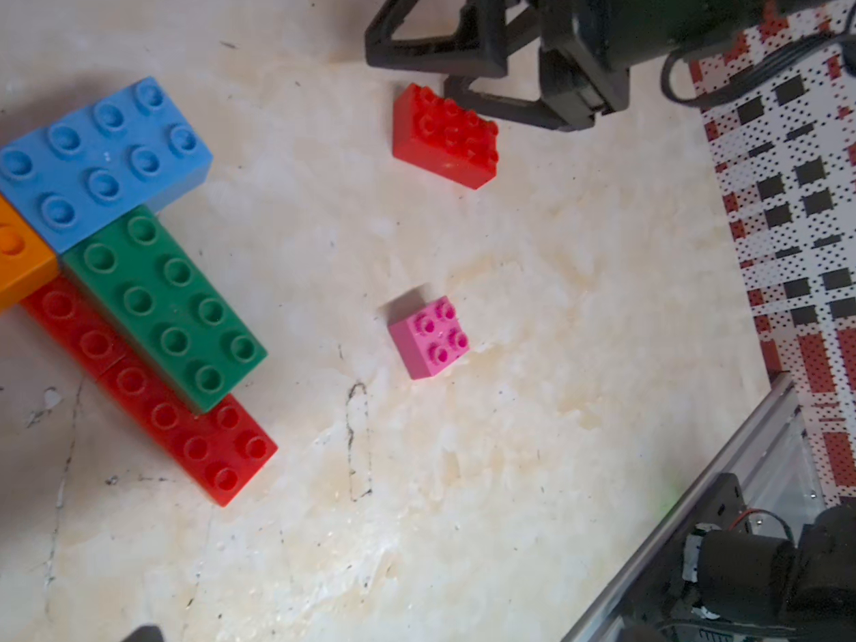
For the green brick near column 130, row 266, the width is 33 mm.
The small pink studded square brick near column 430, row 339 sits 242 mm from the camera.
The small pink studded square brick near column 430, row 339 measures 36 mm across.
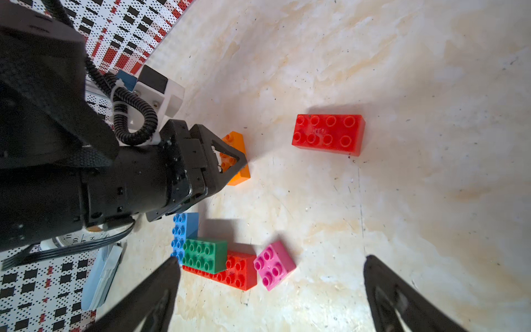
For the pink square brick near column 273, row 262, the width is 37 mm.
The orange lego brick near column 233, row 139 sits 259 mm from the camera.
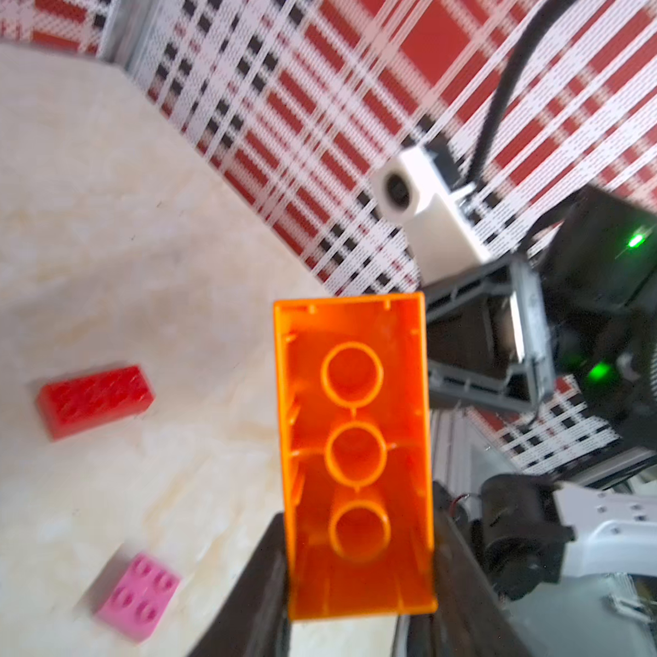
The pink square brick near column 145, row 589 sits 220 mm from the camera.
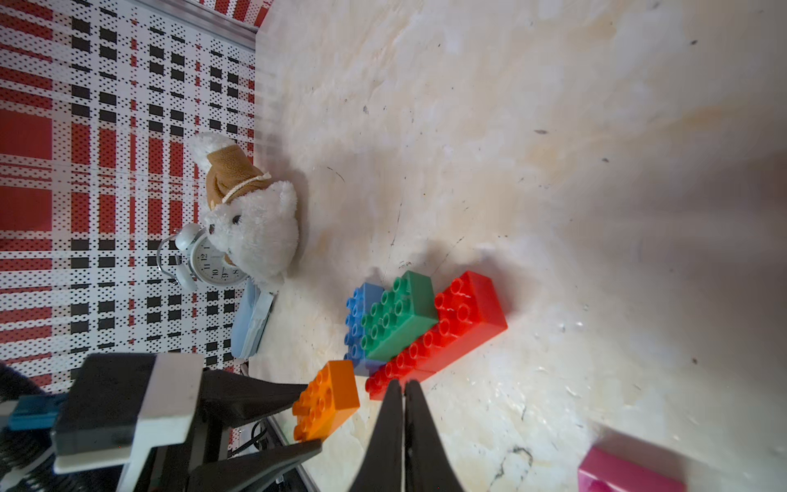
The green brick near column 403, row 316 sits 174 mm from the camera.
